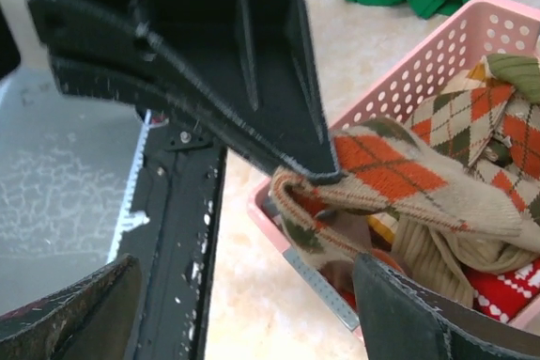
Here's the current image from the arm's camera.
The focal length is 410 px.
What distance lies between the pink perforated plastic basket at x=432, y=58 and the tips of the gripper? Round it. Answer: Approximately 13in.
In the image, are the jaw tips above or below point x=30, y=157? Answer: Below.
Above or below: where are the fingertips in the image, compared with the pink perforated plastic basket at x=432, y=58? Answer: Below.
